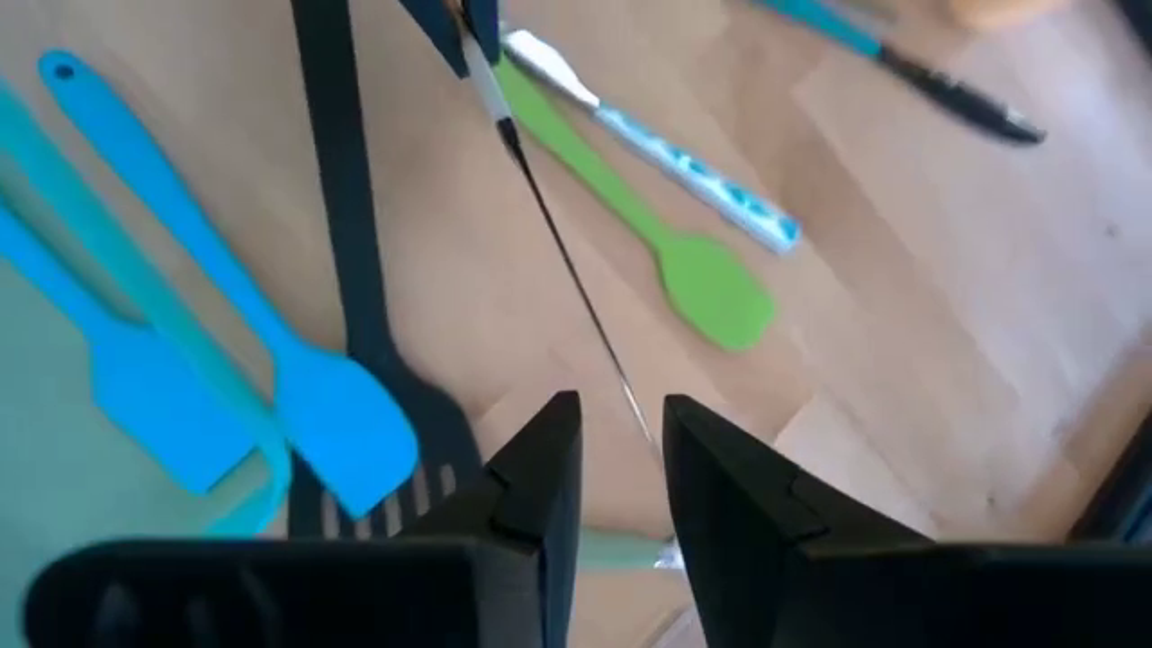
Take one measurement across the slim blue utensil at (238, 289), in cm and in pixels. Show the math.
Physical size ≈ 21.1 cm
Edge pixels: (51, 52), (395, 487)
Size in the image = √((395 - 51)² + (487 - 52)²) = 555 px
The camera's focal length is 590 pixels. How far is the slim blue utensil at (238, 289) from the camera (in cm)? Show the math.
Distance from the camera = focal length × physical size / size in the image = 590 × 21.1 / 555 = 22.4 cm
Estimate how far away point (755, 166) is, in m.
0.30
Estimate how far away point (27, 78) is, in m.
0.22
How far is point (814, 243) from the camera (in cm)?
31.2
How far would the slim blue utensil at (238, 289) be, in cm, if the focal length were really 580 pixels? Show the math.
Distance from the camera = focal length × physical size / size in the image = 580 × 21.1 / 555 = 22.1 cm
